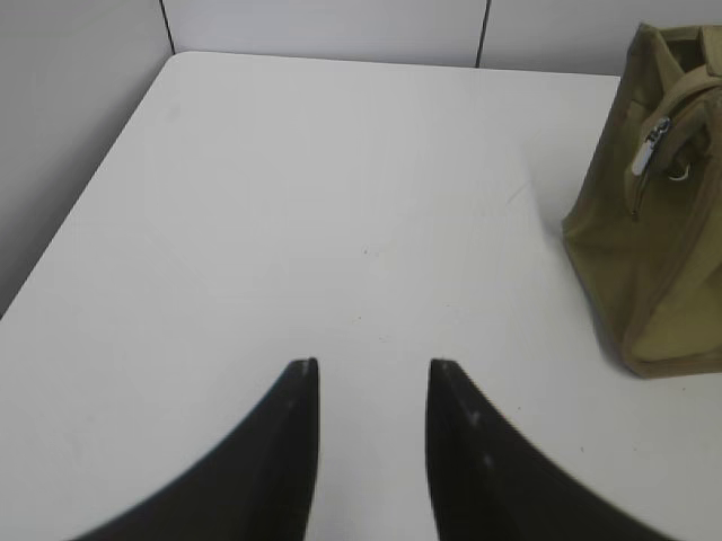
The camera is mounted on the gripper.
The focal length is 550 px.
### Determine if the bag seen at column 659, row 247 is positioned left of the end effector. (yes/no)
No

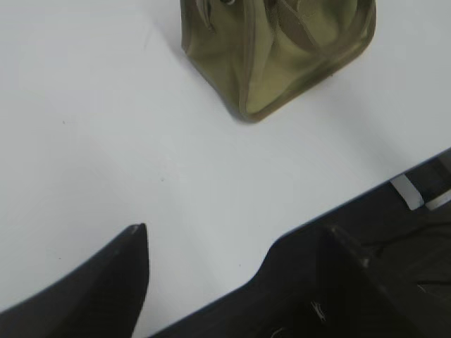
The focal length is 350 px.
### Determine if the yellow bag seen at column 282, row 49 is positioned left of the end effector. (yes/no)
No

